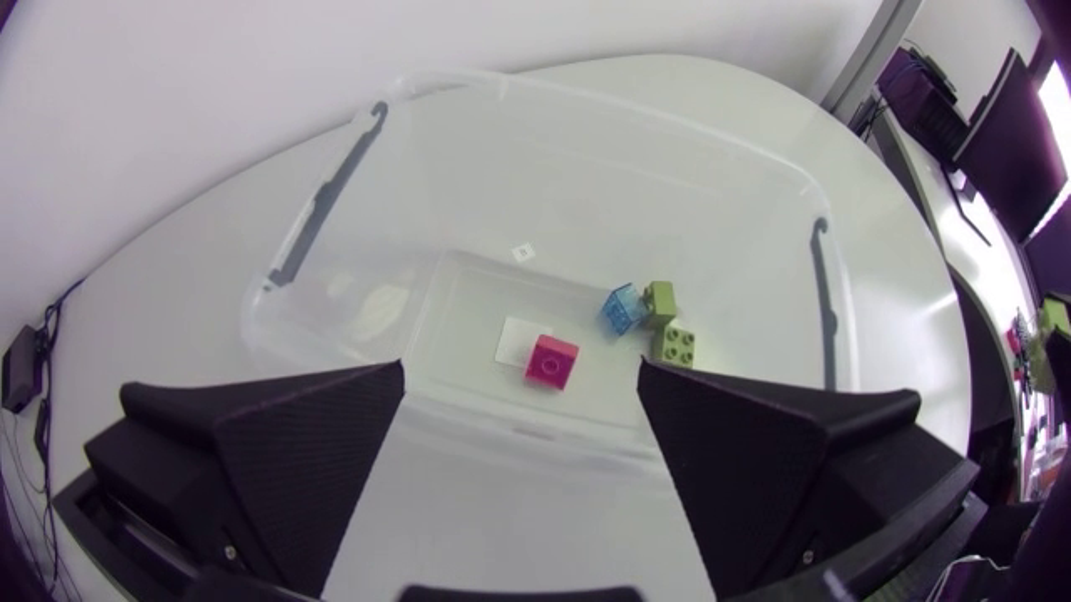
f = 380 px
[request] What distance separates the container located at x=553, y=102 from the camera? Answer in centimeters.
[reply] 20.0 centimeters or so.
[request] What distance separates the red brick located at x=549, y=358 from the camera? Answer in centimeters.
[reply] 27.8 centimeters or so.
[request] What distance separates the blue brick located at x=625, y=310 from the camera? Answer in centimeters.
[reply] 29.4 centimeters or so.
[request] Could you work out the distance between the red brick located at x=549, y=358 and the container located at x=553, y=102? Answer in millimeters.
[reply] I get 179 millimeters.
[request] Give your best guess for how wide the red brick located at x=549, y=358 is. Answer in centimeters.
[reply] 3.2 centimeters or so.
